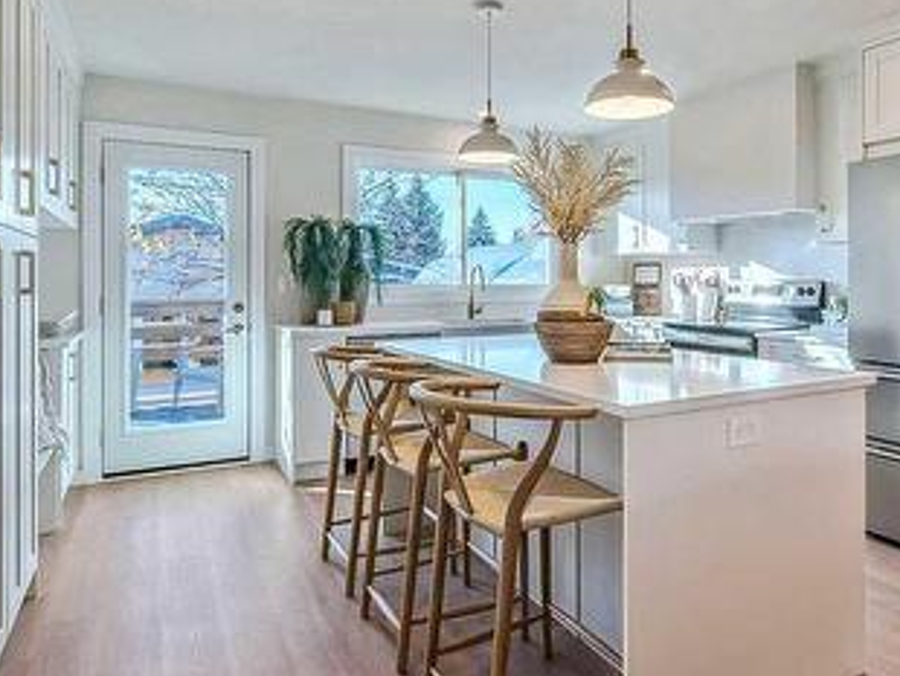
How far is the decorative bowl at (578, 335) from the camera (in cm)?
245.9
